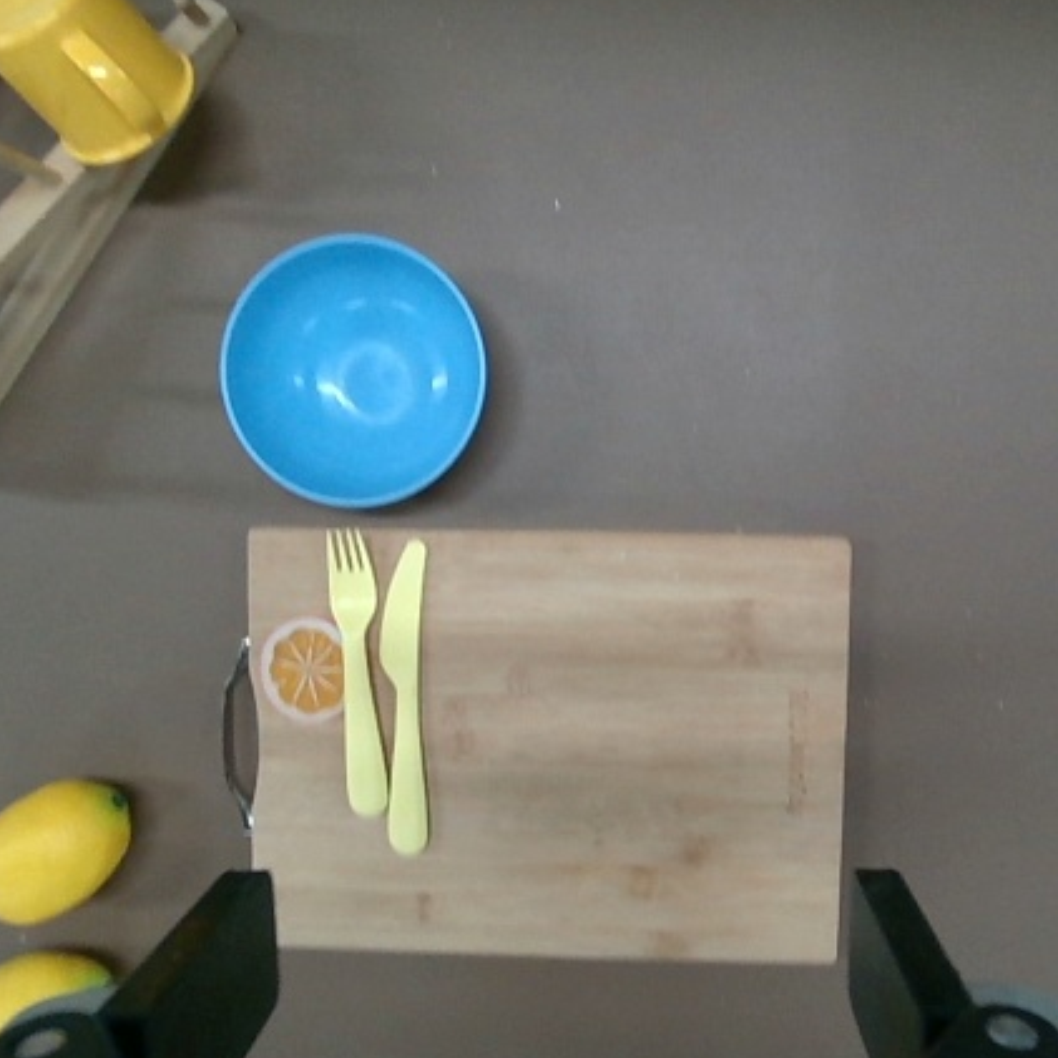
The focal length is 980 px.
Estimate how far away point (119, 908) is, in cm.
56.1
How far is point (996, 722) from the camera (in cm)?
54.2
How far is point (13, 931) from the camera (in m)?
0.563
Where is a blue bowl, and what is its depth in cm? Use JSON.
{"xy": [353, 348], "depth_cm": 52.4}
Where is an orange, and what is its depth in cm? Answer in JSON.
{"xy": [302, 662], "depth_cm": 53.3}
